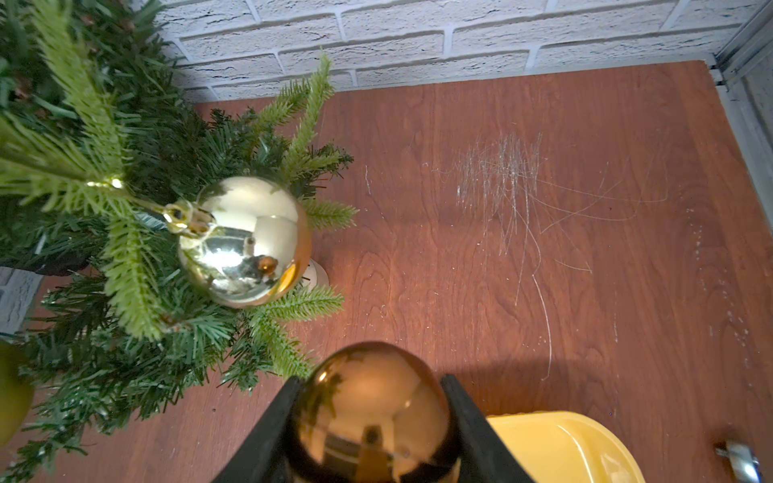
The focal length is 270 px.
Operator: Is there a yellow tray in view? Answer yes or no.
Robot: yes
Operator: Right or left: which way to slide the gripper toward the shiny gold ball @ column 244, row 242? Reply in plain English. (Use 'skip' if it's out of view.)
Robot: Relative to my fingers, the shiny gold ball @ column 244, row 242 is on my left.
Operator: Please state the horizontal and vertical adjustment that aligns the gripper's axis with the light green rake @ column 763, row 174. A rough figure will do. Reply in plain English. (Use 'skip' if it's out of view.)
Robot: skip
